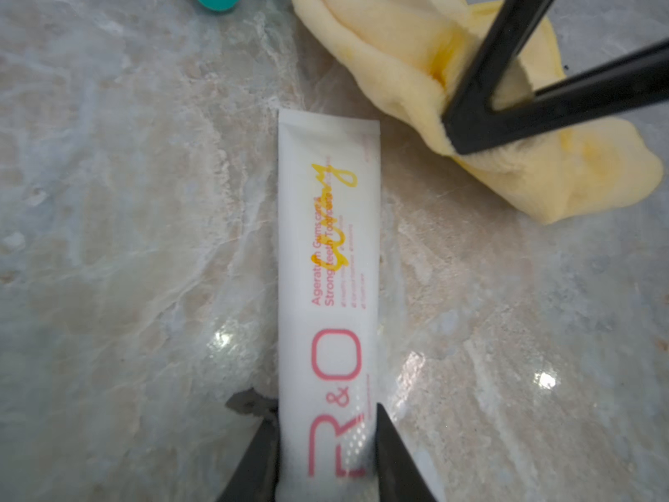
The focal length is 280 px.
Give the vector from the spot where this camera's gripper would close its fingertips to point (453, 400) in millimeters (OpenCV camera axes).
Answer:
(50, 6, 20)

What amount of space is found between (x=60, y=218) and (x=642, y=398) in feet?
0.86

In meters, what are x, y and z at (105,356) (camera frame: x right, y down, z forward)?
(-0.076, 0.033, 0.092)

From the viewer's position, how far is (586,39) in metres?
0.22

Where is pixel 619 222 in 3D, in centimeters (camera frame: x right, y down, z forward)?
(16.9, -1.6, 17.0)

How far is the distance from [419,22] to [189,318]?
0.422 feet

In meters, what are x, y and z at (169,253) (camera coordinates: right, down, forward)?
(-0.063, 0.001, 0.106)

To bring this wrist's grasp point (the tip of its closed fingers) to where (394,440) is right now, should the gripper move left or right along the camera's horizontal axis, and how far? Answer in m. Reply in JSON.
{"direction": "right", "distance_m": 0.018}

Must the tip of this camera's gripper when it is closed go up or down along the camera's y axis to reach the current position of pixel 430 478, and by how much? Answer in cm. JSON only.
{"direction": "down", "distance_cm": 2.8}

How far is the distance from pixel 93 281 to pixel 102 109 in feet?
0.23

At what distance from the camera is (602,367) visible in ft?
0.45

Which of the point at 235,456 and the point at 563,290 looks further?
the point at 563,290

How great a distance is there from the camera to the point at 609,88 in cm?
7.4

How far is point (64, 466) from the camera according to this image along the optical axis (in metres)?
0.08

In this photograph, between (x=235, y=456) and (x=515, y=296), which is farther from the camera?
(x=515, y=296)

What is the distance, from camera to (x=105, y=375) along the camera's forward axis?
0.296ft

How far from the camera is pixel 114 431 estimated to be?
0.09 m

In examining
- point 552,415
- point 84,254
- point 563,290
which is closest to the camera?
point 84,254

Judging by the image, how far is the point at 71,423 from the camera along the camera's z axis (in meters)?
0.09

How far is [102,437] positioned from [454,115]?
0.498ft

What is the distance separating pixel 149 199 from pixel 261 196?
4.4cm

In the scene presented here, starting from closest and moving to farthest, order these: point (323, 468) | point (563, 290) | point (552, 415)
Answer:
point (323, 468) → point (552, 415) → point (563, 290)

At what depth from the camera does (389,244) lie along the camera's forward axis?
0.423 ft

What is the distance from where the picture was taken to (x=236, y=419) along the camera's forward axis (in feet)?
0.31

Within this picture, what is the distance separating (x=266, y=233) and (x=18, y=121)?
0.343ft

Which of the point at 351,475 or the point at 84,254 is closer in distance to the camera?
the point at 351,475

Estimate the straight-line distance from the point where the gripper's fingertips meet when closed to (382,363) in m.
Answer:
0.03
